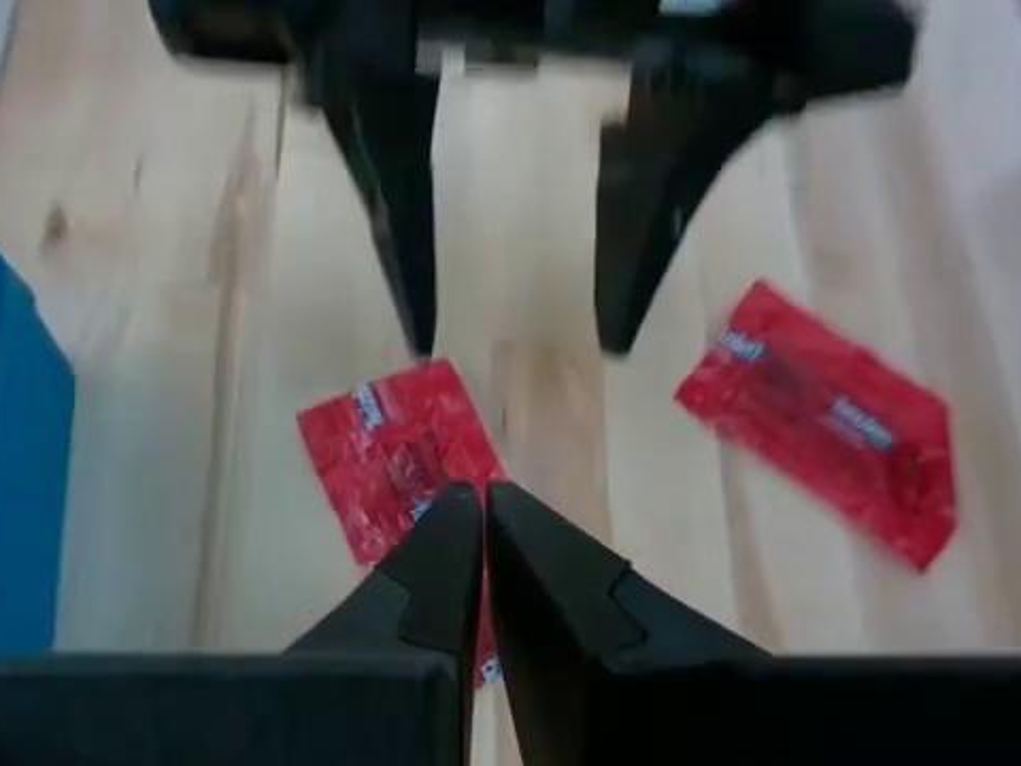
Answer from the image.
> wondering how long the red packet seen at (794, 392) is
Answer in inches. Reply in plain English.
From one end to the other, the red packet seen at (794, 392) is roughly 4.1 inches.
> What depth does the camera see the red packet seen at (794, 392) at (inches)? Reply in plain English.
The distance between the lens and the red packet seen at (794, 392) is 10.3 inches.
